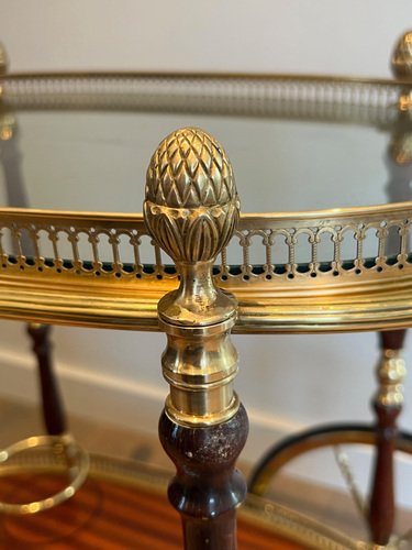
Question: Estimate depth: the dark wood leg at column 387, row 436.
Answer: 852 mm

